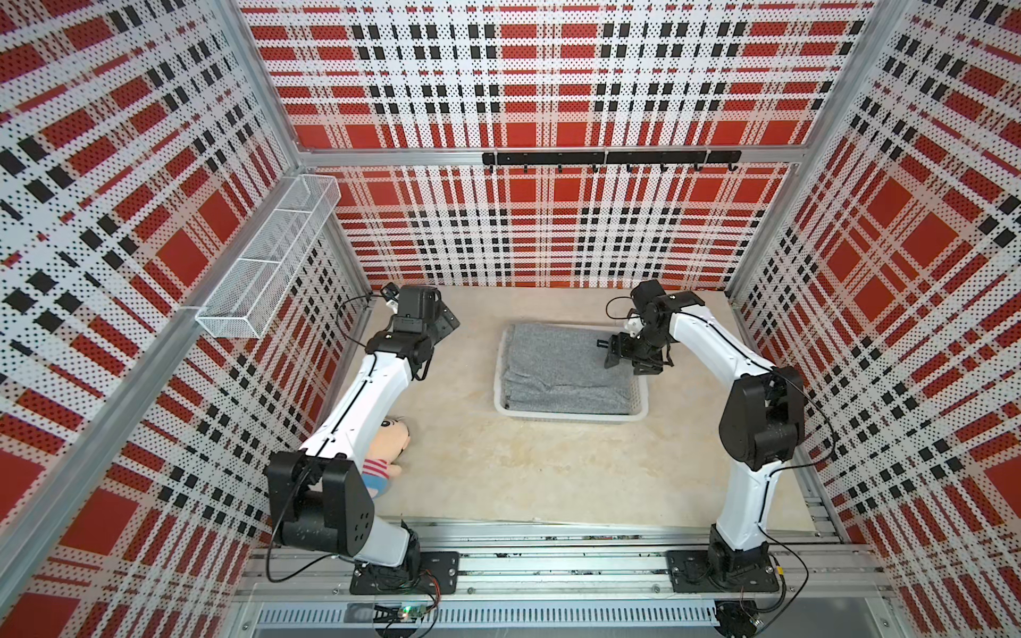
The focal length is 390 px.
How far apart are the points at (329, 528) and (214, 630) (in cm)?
53.0
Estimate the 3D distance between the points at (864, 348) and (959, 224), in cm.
26.9
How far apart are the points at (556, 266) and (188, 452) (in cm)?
96.4
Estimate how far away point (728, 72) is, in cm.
79.9
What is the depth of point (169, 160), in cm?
60.9
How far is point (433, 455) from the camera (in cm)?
90.6
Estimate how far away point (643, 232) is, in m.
1.132
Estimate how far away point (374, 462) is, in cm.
82.6
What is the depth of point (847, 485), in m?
0.833
